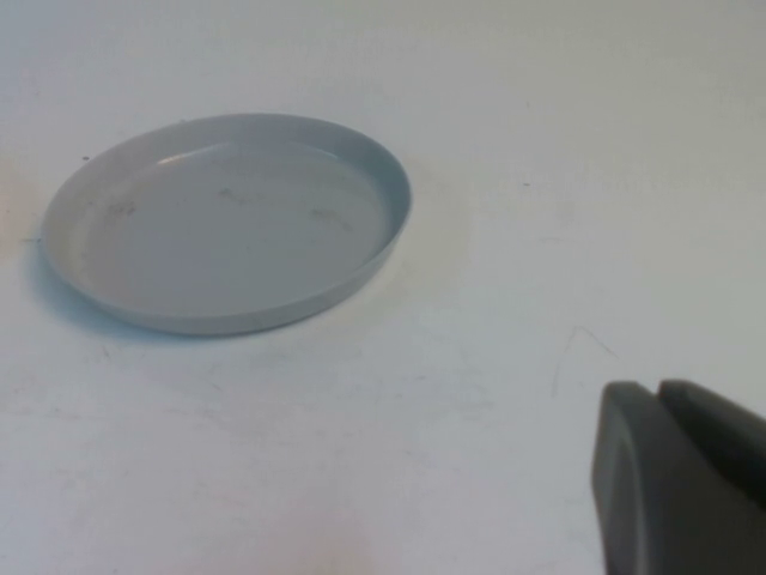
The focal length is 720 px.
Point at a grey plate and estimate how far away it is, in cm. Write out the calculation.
Pixel: (224, 224)
Edge pixels: (43, 247), (410, 201)
Size in the image = √((410 - 43)² + (247 - 201)²) = 370 px
Real size ≈ 18.8 cm
Distance from the camera = focal length × real size / size in the image = 720 × 18.8 / 370 = 36.6 cm
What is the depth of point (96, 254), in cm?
37.6
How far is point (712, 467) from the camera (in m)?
0.089
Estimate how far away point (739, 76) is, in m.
0.530
